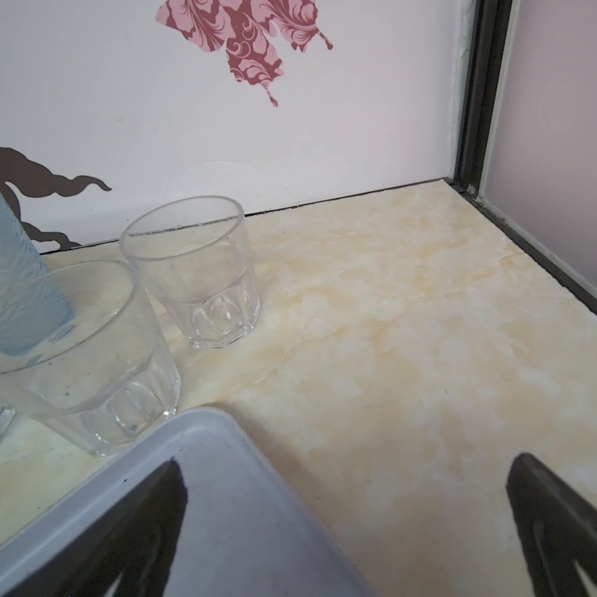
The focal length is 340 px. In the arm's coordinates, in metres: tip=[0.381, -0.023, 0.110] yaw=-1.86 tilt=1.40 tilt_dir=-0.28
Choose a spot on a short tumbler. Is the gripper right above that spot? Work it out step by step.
Short tumbler: at (96, 382)
Going straight down, the gripper lands at: (361, 583)
Gap right in the image ~ -0.132 m
Gap up in the image ~ 0.068 m
Image right, in the arm's axes = (cos(yaw), sin(yaw)) = (cos(-1.86), sin(-1.86)) = (-0.285, -0.958)
Image up, in the arm's axes = (-sin(yaw), cos(yaw)) = (0.958, -0.285)
Move = gap right * image right + gap up * image up = -0.132 * (-0.285, -0.958) + 0.068 * (0.958, -0.285) = (0.103, 0.107) m
New position = tip + move = (0.381, -0.023) + (0.103, 0.107) = (0.484, 0.084) m
Length of the move = sqrt(0.103**2 + 0.107**2) = 0.149 m
Lined up (within 0.02 m)? 0.149 >= 0.02, so no
